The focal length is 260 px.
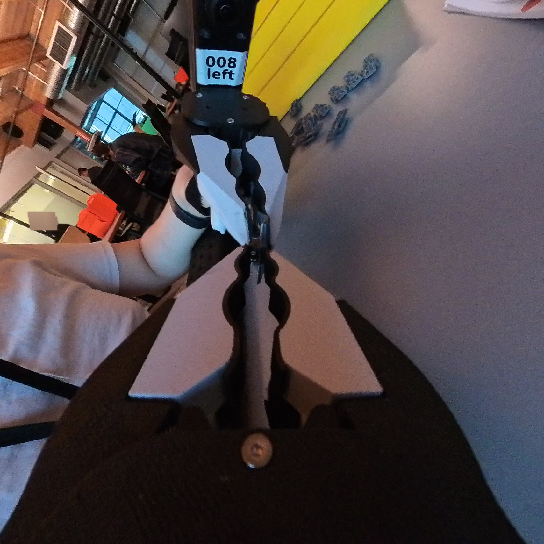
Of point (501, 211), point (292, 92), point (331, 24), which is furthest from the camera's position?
point (292, 92)

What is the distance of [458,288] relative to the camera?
131 millimetres

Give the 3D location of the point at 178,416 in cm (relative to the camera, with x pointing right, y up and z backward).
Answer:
(-2.2, -3.4, -6.0)

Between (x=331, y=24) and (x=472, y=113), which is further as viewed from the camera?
(x=331, y=24)

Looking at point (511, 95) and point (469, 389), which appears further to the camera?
point (511, 95)

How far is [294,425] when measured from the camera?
159 millimetres

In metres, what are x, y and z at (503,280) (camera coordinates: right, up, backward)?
(0.103, -0.004, -0.120)

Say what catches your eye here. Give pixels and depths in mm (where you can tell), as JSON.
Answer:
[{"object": "small dark track link", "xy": [258, 264]}, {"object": "yellow bin", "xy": [313, 32], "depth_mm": 329}]

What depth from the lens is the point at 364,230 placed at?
189 mm

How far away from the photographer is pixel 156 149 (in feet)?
9.734

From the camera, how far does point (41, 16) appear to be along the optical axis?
13.691 ft

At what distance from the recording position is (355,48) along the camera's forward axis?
0.330m

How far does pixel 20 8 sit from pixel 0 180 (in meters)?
2.836

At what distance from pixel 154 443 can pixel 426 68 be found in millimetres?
304

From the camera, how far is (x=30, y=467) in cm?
21.1

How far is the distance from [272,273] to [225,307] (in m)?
0.040

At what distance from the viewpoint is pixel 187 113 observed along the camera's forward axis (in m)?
0.195

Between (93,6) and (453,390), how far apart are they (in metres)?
7.093
